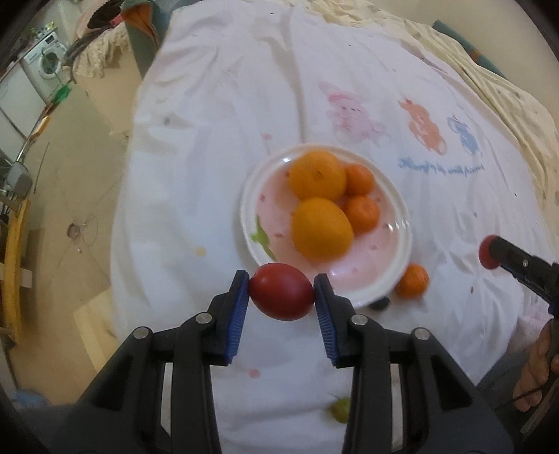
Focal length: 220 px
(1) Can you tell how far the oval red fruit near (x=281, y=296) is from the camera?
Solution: approx. 108 millimeters
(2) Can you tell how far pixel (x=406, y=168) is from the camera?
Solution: approx. 279 millimeters
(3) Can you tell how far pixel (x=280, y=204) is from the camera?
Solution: approx. 242 millimeters
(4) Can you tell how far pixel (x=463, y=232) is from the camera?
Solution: approx. 258 millimeters
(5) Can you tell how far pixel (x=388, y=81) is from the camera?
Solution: approx. 362 millimeters
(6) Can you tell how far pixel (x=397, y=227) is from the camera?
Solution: approx. 238 millimeters
